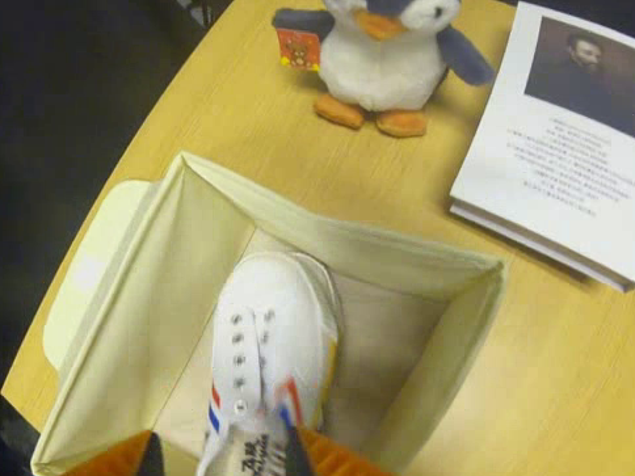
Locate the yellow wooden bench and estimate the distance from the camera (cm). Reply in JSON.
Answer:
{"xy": [554, 436], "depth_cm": 30.5}

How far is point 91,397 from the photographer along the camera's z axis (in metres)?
0.24

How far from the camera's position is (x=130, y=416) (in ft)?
0.99

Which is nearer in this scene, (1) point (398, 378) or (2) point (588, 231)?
(2) point (588, 231)

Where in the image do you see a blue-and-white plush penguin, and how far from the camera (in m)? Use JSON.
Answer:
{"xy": [381, 28], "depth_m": 0.260}

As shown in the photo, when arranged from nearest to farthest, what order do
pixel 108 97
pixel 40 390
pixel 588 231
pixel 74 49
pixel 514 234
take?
pixel 588 231 → pixel 514 234 → pixel 40 390 → pixel 74 49 → pixel 108 97

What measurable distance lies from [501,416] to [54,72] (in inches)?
35.74

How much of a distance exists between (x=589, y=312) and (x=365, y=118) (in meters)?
0.30

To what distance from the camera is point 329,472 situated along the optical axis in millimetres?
107

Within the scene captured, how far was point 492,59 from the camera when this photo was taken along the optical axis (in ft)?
1.40

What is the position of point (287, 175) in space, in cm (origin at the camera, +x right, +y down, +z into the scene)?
(-2.7, -7.1, 41.9)

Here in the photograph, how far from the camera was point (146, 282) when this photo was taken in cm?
26.2

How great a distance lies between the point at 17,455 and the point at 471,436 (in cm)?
96.5

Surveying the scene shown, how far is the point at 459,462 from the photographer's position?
313 mm

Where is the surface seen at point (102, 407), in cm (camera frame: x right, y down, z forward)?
(-14.9, 13.9, 25.7)

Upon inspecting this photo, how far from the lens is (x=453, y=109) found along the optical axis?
417mm

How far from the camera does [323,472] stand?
10.7 cm

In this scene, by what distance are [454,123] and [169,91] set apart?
33.5 centimetres
